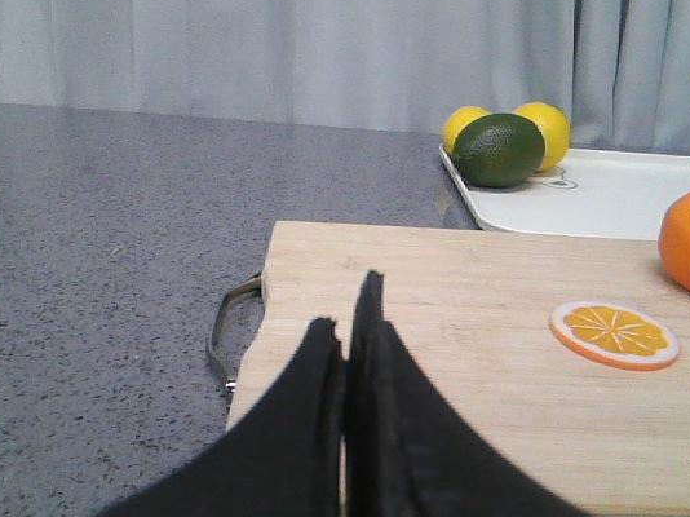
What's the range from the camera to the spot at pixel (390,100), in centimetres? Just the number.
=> 75.0
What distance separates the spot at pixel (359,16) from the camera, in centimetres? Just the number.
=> 70.5
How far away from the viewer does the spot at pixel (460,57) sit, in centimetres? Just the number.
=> 73.2
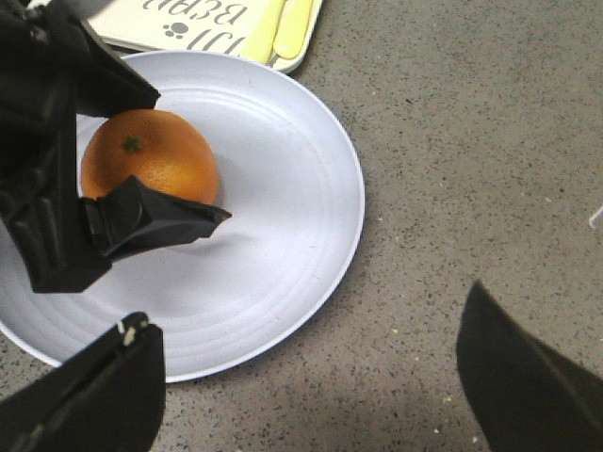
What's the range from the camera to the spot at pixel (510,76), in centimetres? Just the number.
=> 38.6
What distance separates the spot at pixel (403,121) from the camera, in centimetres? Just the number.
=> 35.3
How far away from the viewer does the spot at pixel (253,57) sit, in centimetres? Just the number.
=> 36.3
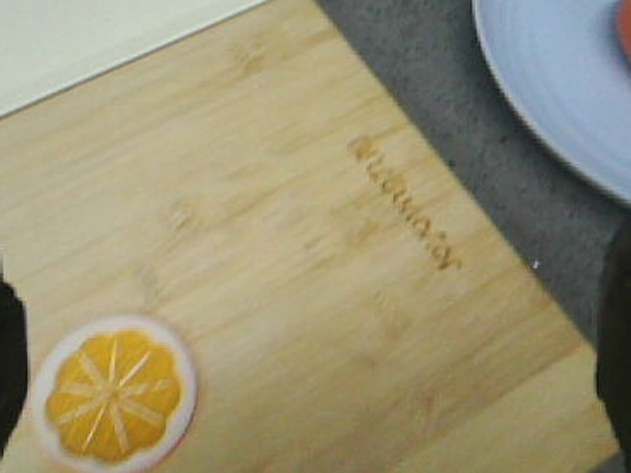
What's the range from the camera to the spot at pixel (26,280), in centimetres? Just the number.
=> 32.5
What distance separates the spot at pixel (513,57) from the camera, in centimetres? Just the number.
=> 37.0
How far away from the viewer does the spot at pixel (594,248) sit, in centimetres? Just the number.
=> 34.3
